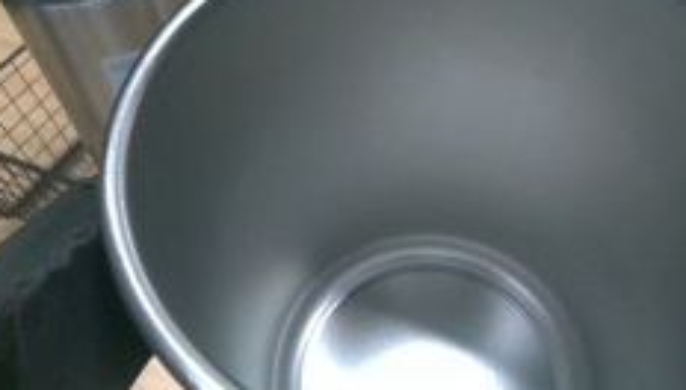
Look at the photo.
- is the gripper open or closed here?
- can't tell, no clear gripper jaws in view
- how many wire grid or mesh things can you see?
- one
- Estimate depth: pixel (7, 137).
- Approximately 0.45 meters.
- How far away does the cup at (465, 169) sit from the point where this was shot?
- Approximately 0.12 meters.
- Is pixel (99, 13) in excess of 0.1 meters from the lens?
- Yes.
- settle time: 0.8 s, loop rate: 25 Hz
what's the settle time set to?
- 0.8 s
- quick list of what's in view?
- shiny metal container, another metallic vessel, wire grid, dark object, light wood-look surface
- Which lies at a shorter distance from the camera: pixel (684, 341) or pixel (459, 356)?
- Pixel (684, 341).
